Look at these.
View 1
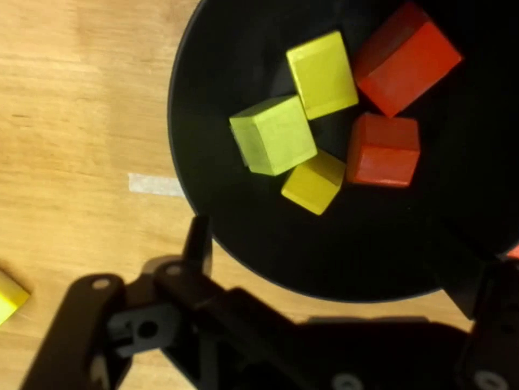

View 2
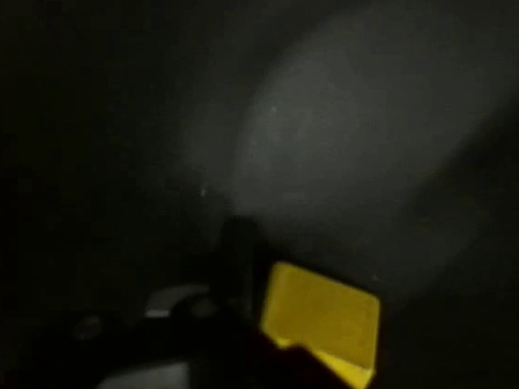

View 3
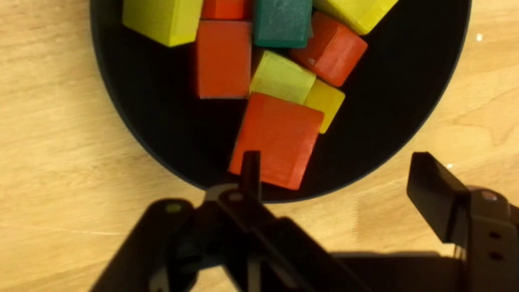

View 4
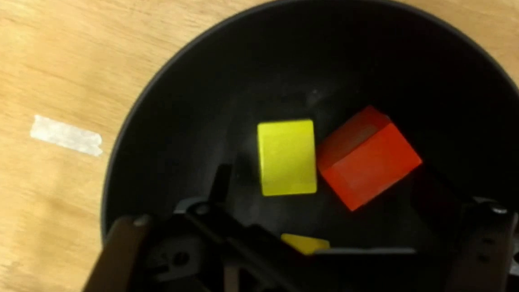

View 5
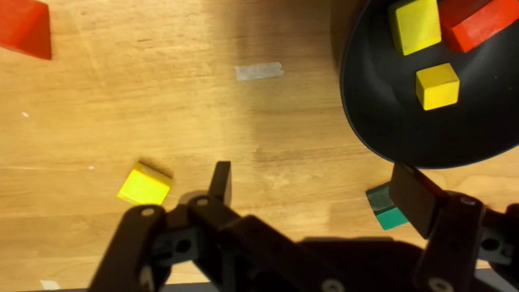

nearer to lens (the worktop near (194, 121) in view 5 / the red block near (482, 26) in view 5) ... the red block
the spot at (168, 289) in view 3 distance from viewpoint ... 4 inches
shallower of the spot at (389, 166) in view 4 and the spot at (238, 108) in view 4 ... the spot at (389, 166) in view 4
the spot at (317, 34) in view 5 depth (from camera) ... 10 inches
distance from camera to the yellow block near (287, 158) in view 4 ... 6 inches
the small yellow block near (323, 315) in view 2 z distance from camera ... 6 inches
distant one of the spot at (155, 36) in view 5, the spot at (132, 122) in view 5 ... the spot at (132, 122) in view 5
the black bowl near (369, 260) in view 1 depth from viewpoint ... 9 inches
